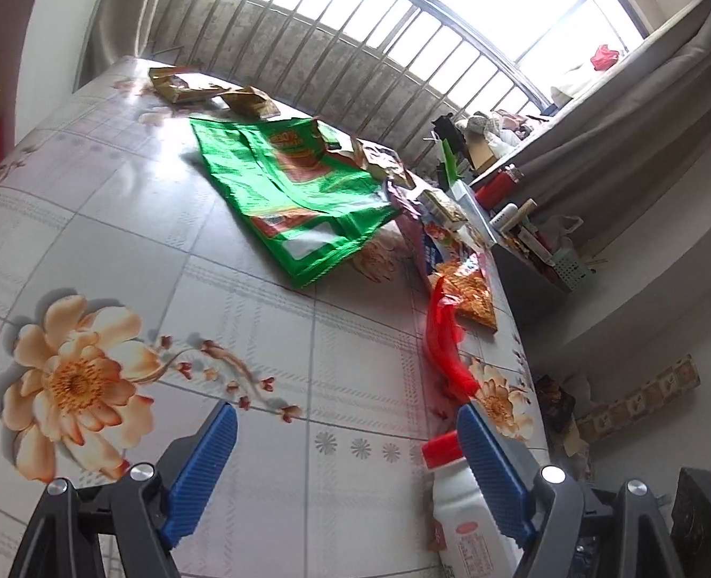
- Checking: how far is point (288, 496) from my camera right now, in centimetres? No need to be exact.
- 15cm
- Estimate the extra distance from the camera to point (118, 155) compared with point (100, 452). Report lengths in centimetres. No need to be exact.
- 12cm
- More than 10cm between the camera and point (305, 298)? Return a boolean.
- true
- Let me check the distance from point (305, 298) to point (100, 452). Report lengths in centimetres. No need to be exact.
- 18cm
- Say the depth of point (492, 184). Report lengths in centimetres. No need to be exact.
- 101cm
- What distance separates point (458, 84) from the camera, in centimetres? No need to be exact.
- 167cm
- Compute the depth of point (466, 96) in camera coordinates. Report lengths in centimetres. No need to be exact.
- 172cm
